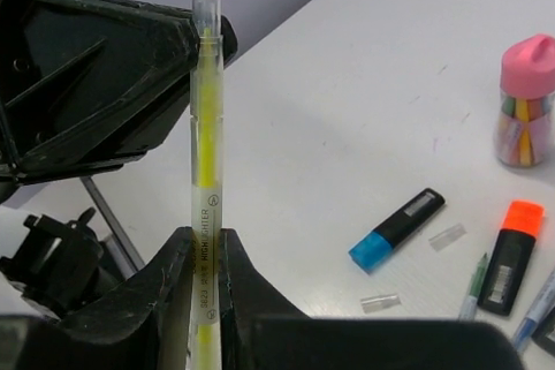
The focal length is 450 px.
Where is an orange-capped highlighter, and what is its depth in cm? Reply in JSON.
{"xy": [514, 246], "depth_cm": 37.6}
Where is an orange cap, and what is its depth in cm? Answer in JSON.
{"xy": [524, 217], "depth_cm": 38.7}
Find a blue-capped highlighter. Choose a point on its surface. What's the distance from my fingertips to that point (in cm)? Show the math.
Where the fingertips would meet: at (205, 240), depth: about 14.9 cm
Blue-capped highlighter: at (386, 238), depth: about 43.0 cm
Forward = object depth - fingertip depth = 43.0 - 14.9 = 28.1 cm
Right of the fingertips: about 16.1 cm
Down from the fingertips: about 3.4 cm
Straight-line distance = sqrt(forward^2 + right^2 + down^2) = sqrt(28.1^2 + 16.1^2 + 3.4^2) = 32.6 cm
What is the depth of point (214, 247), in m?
0.140
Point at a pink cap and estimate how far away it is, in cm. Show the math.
Location: (533, 61)
Edges: (532, 37), (532, 98)
Size in pixels = 98 - 37 = 61 px
Physical size: about 4.8 cm
Depth = focal length * physical size / size in pixels = 450 * 4.8 / 61 = 35.4 cm
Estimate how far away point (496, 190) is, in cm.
42.7
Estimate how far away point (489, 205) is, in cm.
42.1
